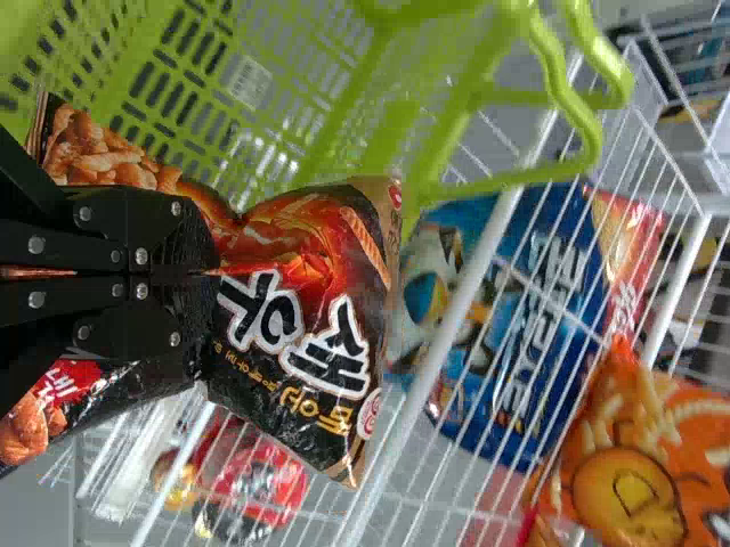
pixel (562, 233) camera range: 41.4 centimetres
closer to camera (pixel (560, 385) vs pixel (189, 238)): Pixel (189, 238)
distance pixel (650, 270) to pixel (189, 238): 43.0 centimetres
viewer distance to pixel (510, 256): 43.0 centimetres
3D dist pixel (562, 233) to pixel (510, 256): 5.1 centimetres
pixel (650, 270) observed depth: 42.7 centimetres
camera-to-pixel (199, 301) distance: 16.1 centimetres
